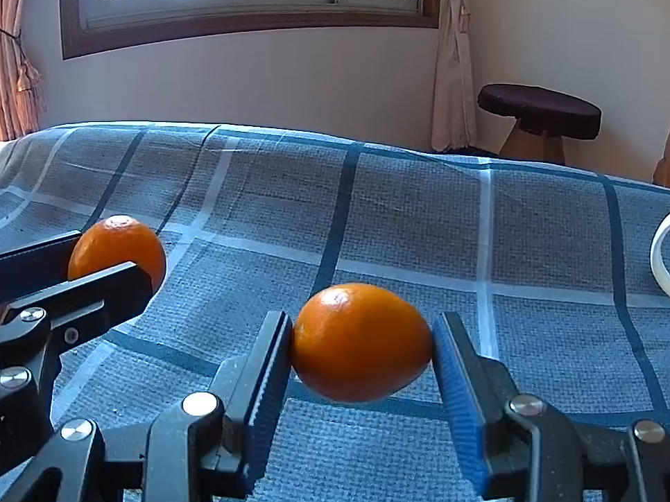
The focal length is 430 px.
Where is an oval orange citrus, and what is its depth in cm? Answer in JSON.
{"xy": [360, 340], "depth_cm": 10.6}
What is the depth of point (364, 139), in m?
2.009
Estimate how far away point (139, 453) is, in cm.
6.5
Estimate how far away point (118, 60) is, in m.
1.025
